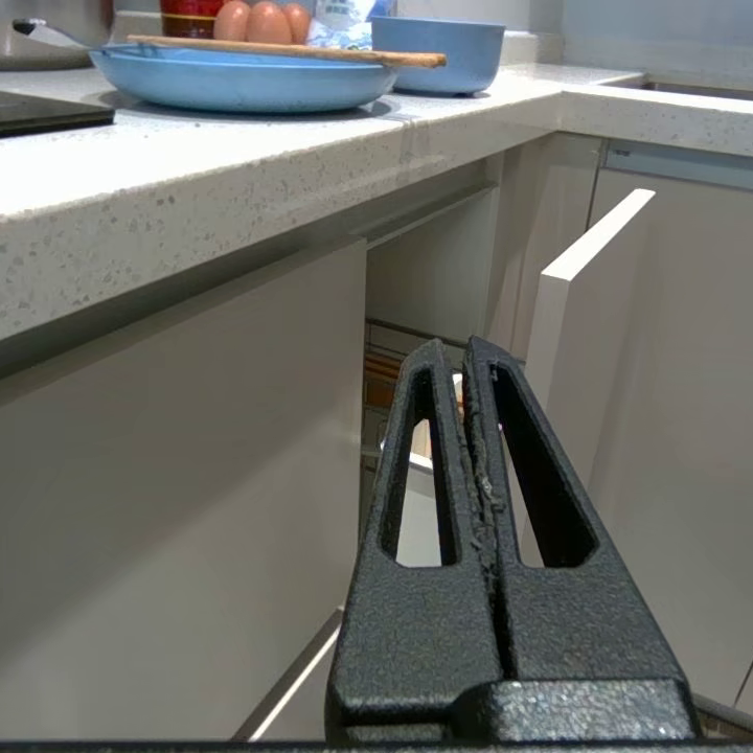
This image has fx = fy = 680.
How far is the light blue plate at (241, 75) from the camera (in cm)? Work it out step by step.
Real span ≈ 3.1 cm
Endpoints: (239, 112), (243, 54)
Apparent span = √((243 − 239)² + (112 − 54)²) = 58 px
Depth = focal length × real span / apparent span = 680 × 3.1 / 58 = 36.3 cm
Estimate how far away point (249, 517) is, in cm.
42.8
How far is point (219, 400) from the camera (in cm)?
36.5
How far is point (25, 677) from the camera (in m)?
0.30
